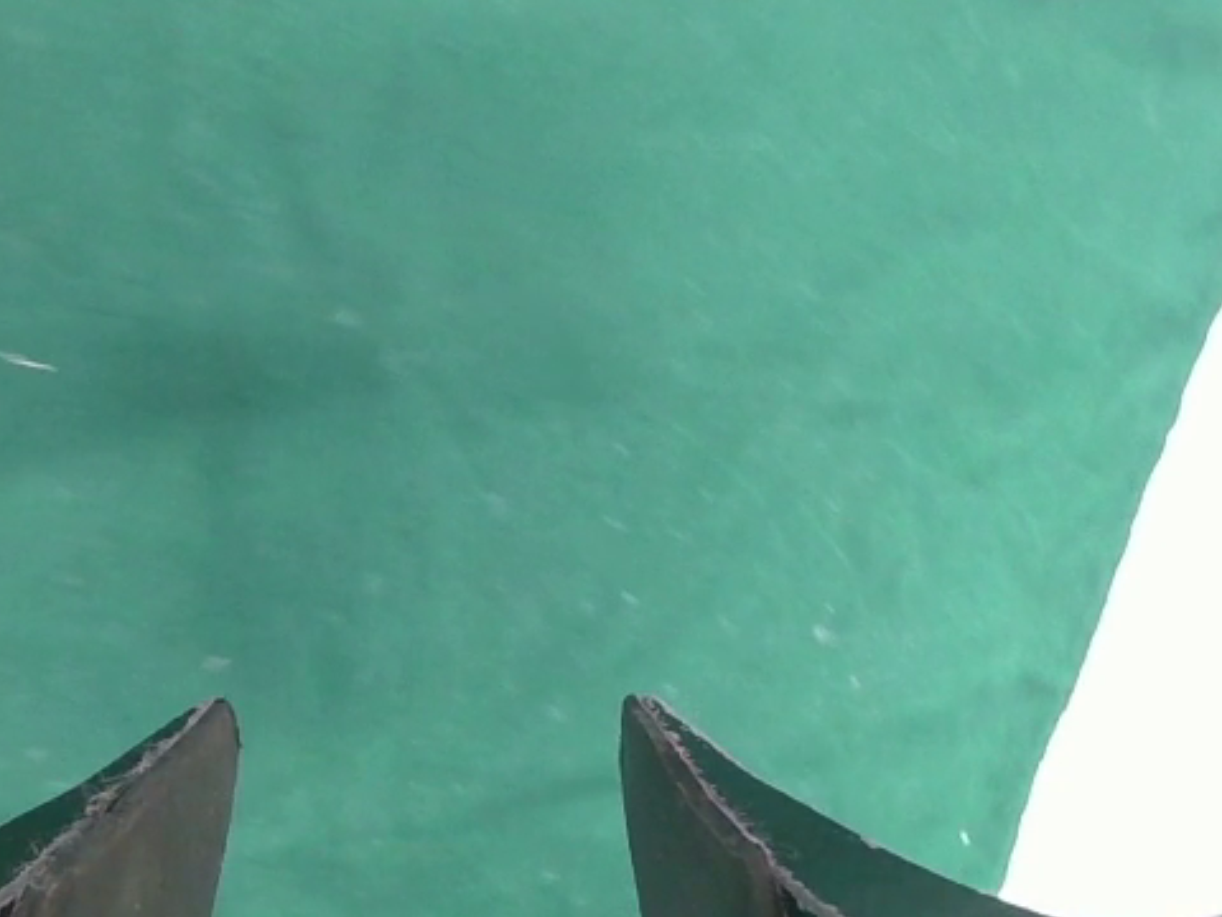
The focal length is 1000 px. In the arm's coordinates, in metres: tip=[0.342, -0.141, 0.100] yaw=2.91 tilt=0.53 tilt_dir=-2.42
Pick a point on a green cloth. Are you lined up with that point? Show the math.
Green cloth: pixel (561, 319)
Spot straight below the gripper: (323, 509)
Gap right in the picture ≈ 0.056 m
Gap up in the picture ≈ 0.039 m
Picture right, in the arm's axes = (cos(yaw), sin(yaw)) = (cos(2.91), sin(2.91)) = (-0.973, 0.230)
Picture up, in the arm's axes = (-sin(yaw), cos(yaw)) = (-0.230, -0.973)
Move = gap right * picture right + gap up * picture up = 0.056 * (-0.973, 0.230) + 0.039 * (-0.230, -0.973) = (-0.063, -0.025) m
Goal = tip + move = (0.342, -0.141) + (-0.063, -0.025) = (0.279, -0.166) m
Length of the move = sqrt((-0.063)^2 + (-0.025)^2) = 0.068 m
Lined up (within 0.02 m)? 0.068 >= 0.02, so no
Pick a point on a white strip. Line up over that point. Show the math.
White strip: pixel (1149, 831)
Spot straight below the gripper: (323, 509)
Gap right in the picture ≈ 0.329 m
Gap up in the picture ≈ -0.185 m
Picture right, in the arm's axes = (cos(yaw), sin(yaw)) = (cos(2.91), sin(2.91)) = (-0.973, 0.230)
Picture up, in the arm's axes = (-sin(yaw), cos(yaw)) = (-0.230, -0.973)
Move = gap right * picture right + gap up * picture up = 0.329 * (-0.973, 0.230) + (-0.185) * (-0.230, -0.973) = (-0.278, 0.256) m
Goal = tip + move = (0.342, -0.141) + (-0.278, 0.256) = (0.064, 0.115) m
Length of the move = sqrt((-0.278)^2 + 0.256^2) = 0.378 m
Lined up before moving (within 0.02 m)? 0.378 >= 0.02, so no
